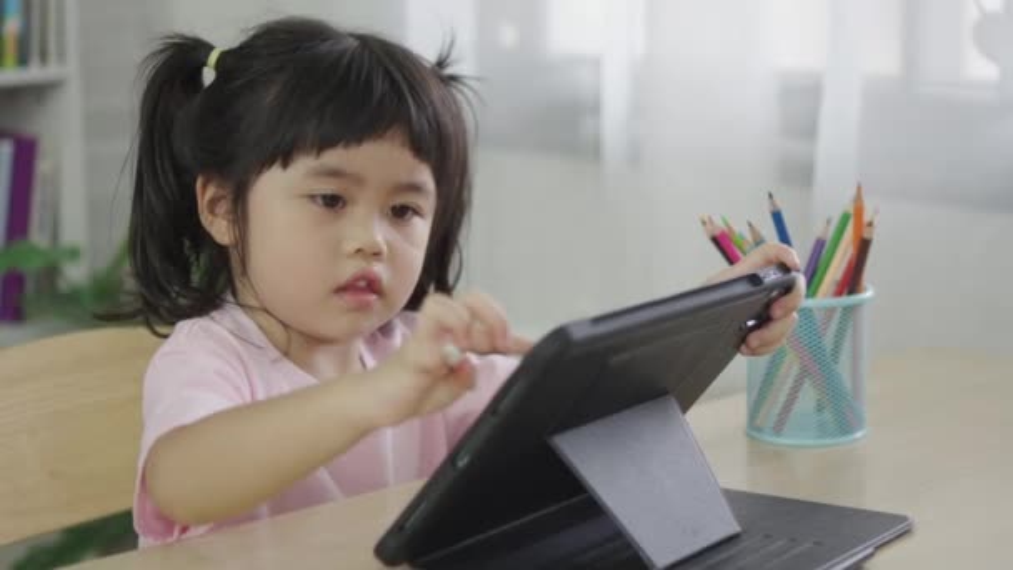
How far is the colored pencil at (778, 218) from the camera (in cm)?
148.6
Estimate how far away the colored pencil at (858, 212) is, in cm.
147.8
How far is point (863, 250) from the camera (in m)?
1.477
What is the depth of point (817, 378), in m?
1.472
